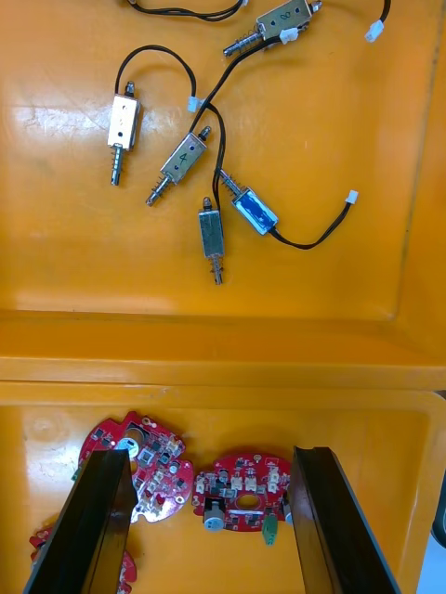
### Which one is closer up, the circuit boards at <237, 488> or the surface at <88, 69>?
Looks like the surface at <88, 69>.

